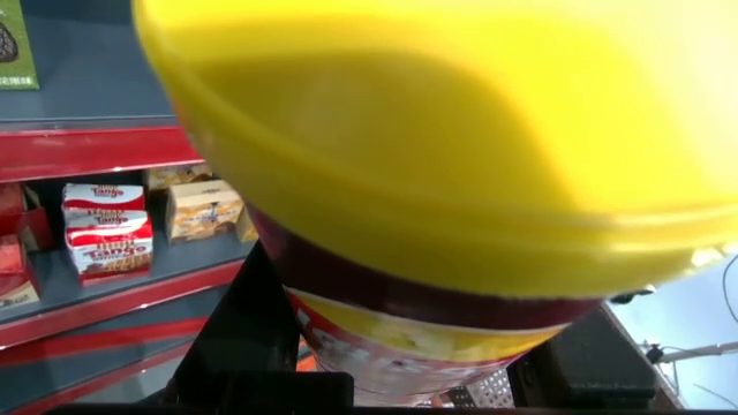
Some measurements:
### I need the actual distance from the spot at pixel (52, 287) to the spot at pixel (138, 336), not the on-screen one. I need it in centimetres.
~38.3 cm.

### Depth check: which is nearer the camera, the spot at pixel (688, 323) or the spot at pixel (52, 287)?
The spot at pixel (52, 287).

### how about the spot at pixel (190, 204), is it farther than 31 cm from the camera
Reply YES or NO.
YES.

### How much distance separates the camera from the spot at pixel (138, 336)? I need it in centimetres.
~87.7 cm.

### Between the spot at pixel (44, 191) and the spot at pixel (67, 376), which is nearer the lens?
The spot at pixel (44, 191).

### What's the z-distance of the spot at pixel (142, 108) from the camera? I need it in centimetres.
~32.4 cm.

### In the actual world, the spot at pixel (190, 204) is how far from the spot at pixel (142, 108)? I need it in centimetres.
~28.4 cm.

### Estimate the real-world distance between the spot at pixel (688, 323) and the spot at pixel (67, 376). I need it in centimetres.
~244.4 cm.

